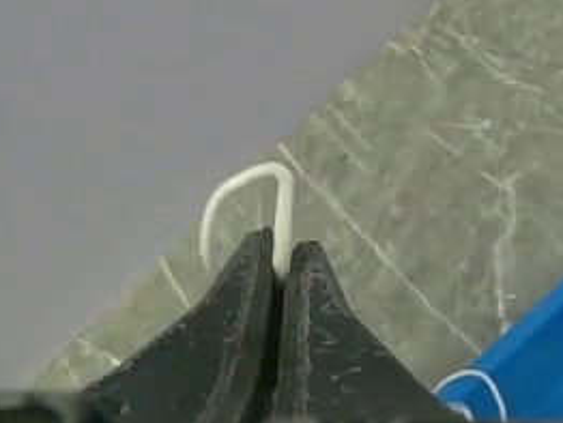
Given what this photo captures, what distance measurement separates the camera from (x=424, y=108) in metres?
0.762

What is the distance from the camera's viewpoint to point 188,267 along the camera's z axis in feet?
2.325

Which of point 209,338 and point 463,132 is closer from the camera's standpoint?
point 209,338

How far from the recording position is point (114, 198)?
25.74 inches

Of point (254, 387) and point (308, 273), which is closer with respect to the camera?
point (254, 387)

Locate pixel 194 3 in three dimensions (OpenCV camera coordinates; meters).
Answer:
(-0.064, -0.155, 0.618)

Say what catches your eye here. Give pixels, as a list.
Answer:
- white cable (284, 200)

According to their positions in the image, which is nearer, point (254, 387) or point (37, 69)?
point (254, 387)

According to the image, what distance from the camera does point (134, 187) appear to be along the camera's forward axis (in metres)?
0.663

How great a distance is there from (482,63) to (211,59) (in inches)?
10.80

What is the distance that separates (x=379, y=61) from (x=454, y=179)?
164mm

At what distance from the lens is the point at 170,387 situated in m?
0.084

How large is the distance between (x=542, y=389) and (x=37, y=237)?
1.205 feet

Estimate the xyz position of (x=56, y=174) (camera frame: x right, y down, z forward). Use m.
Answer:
(-0.157, -0.027, 0.600)

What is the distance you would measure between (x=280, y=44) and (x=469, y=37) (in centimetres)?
21.0

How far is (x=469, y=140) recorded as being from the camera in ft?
2.393

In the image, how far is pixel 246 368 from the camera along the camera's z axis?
3.54 inches

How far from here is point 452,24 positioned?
82.2cm
